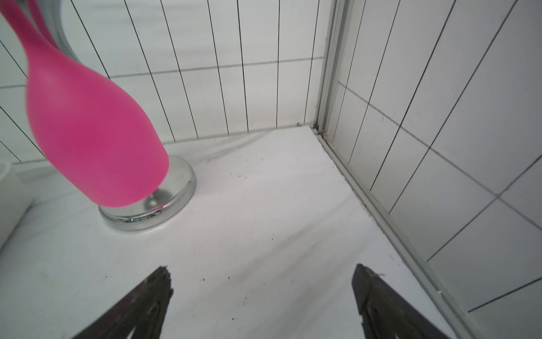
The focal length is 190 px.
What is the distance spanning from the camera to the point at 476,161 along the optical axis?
21.1 centimetres

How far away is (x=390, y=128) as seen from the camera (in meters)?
0.31

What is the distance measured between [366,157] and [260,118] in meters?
0.26

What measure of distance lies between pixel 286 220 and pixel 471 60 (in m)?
0.27

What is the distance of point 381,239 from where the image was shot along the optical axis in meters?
0.26

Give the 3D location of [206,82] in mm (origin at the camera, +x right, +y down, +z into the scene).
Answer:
(-124, -177, 417)

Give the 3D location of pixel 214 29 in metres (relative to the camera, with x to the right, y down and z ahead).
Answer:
(-0.094, -0.252, 0.367)

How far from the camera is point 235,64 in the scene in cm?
40.4

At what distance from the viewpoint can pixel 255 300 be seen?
0.21 m

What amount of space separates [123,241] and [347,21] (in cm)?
53.5

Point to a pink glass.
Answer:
(93,132)

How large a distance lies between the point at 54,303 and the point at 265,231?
0.26 meters

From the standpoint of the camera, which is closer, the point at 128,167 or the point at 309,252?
the point at 128,167

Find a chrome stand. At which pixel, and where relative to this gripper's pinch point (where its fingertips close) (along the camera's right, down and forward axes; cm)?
[175,199], offset (-13.7, -0.6, 20.2)

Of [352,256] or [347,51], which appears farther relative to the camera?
[347,51]

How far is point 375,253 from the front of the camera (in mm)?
244

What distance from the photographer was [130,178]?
170mm

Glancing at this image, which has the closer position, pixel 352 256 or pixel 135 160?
pixel 135 160

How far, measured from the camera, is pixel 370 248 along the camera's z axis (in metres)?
0.25
